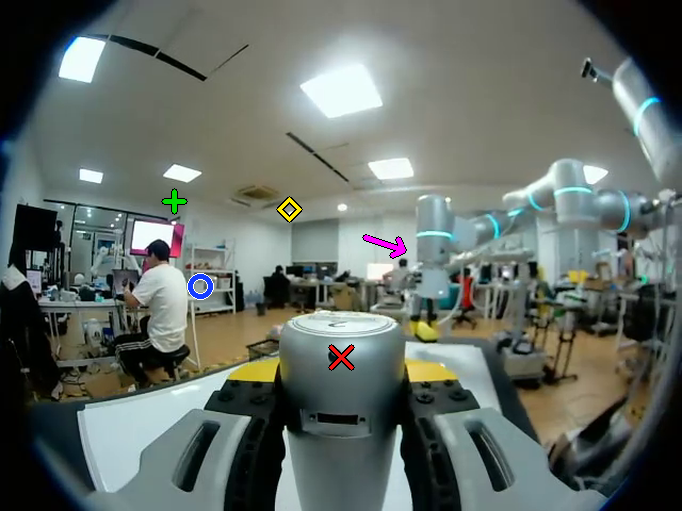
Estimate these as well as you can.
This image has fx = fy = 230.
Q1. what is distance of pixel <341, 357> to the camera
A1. The distance between the camera and pixel <341, 357> comes out to 0.07 metres.

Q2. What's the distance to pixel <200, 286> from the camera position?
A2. Judging by eye, pixel <200, 286> is 4.03 metres from the camera.

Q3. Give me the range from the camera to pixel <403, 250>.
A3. Along the camera's viewing axis, pixel <403, 250> is 5.06 metres out.

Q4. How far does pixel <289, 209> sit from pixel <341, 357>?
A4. A string stretched from pixel <341, 357> to pixel <289, 209> would measure 5.47 metres.

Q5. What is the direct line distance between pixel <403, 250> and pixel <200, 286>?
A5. The distance from pixel <403, 250> to pixel <200, 286> is 4.55 metres.

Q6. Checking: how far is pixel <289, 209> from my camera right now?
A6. Pixel <289, 209> has a depth from the camera of 5.20 metres.

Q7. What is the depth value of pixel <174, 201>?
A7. In this image, the depth of pixel <174, 201> is roughly 4.02 metres.

